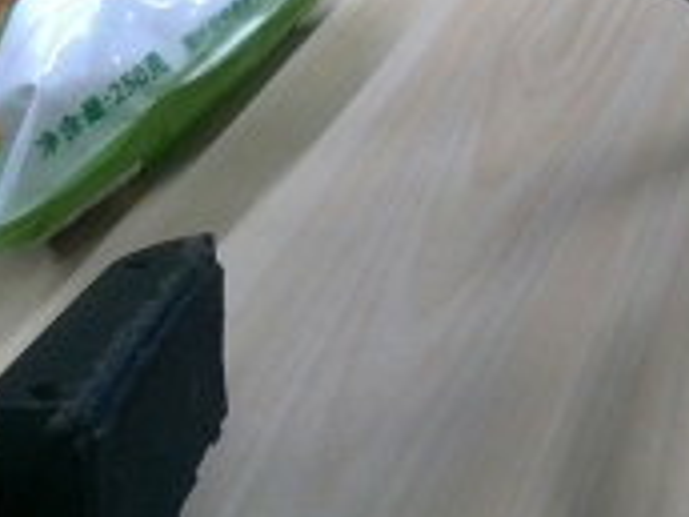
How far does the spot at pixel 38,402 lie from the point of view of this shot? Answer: Roughly 72 millimeters.
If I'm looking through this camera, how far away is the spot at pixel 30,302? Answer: About 207 millimeters.
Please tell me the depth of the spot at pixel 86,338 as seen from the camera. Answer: 82 millimeters or so.
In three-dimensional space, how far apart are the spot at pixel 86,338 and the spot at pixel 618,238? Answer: Just about 149 millimeters.
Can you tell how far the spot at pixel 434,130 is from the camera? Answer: Its depth is about 231 millimeters.
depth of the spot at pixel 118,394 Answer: I'd estimate 75 millimeters.
